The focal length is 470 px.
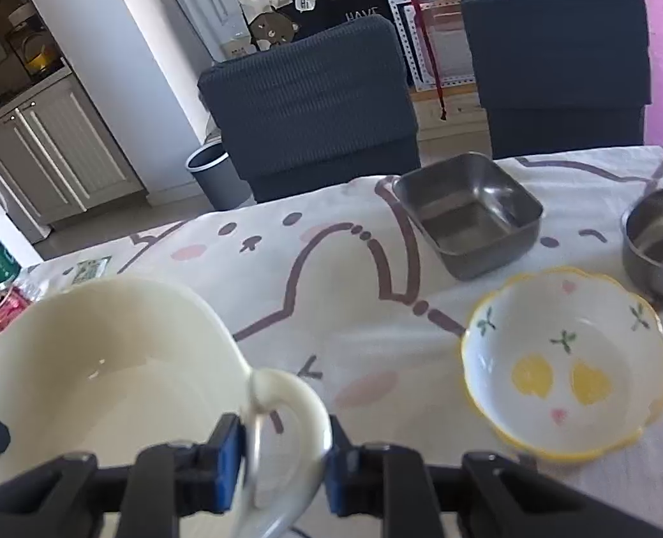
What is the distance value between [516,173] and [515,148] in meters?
0.541

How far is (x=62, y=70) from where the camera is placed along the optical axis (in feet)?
6.300

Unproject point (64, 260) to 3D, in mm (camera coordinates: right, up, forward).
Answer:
(-424, 21, 676)

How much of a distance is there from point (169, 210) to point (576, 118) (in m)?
2.013

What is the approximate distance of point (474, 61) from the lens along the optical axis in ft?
2.810

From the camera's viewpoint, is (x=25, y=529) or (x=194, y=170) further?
(x=194, y=170)

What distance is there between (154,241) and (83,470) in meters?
0.582

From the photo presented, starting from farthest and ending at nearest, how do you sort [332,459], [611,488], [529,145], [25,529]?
[529,145] > [611,488] > [332,459] > [25,529]

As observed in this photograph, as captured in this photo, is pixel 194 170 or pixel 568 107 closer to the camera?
pixel 568 107

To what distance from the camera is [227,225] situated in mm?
588

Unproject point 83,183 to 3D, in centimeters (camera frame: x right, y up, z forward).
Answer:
(-140.4, 52.4, 244.2)

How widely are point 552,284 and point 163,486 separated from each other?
32.7cm

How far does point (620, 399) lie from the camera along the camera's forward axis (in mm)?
278

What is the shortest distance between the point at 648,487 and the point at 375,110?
80.2cm

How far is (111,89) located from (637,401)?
233.7 centimetres

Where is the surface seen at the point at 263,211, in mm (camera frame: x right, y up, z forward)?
(-84, 72, 585)

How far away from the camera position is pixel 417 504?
7.0 centimetres

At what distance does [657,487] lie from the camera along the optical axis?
22.6 centimetres

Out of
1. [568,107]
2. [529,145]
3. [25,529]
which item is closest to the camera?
[25,529]

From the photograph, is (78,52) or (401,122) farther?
(78,52)

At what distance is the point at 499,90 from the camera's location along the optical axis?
2.897 ft

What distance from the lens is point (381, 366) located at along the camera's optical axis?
36.6 centimetres

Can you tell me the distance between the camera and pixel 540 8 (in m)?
0.735
